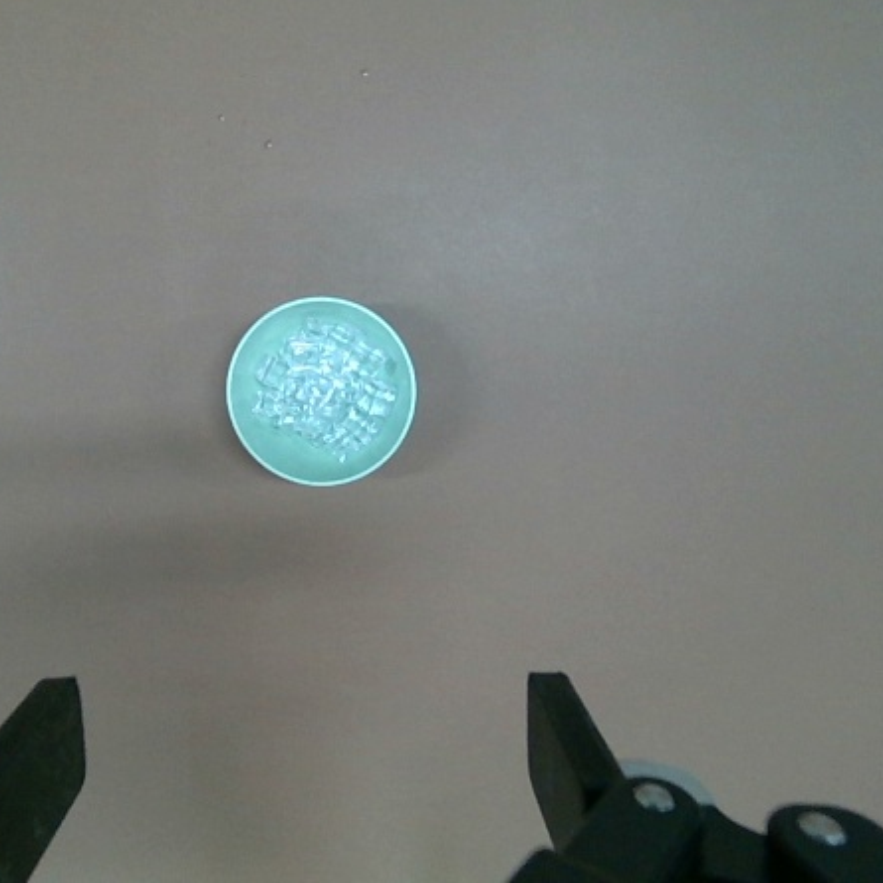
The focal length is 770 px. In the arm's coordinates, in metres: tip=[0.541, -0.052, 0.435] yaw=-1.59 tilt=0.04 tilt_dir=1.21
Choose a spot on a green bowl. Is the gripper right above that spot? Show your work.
Green bowl: pixel (282, 451)
Where the gripper would land: (358, 433)
Offset right in the picture ≈ -0.056 m
Offset up in the picture ≈ -0.012 m
Picture right, in the arm's axes = (cos(yaw), sin(yaw)) = (cos(-1.59), sin(-1.59)) = (-0.019, -1.000)
Picture up, in the arm's axes = (-sin(yaw), cos(yaw)) = (1.000, -0.019)
Move = offset right × picture right + offset up × picture up = -0.056 × (-0.019, -1.000) + (-0.012) × (1.000, -0.019) = (-0.011, 0.056) m
New position = tip + move = (0.541, -0.052) + (-0.011, 0.056) = (0.530, 0.004) m
Length of the move = √((-0.011)² + 0.056²) = 0.057 m
Lined up (within 0.02 m)? 0.057 ≥ 0.02, so no
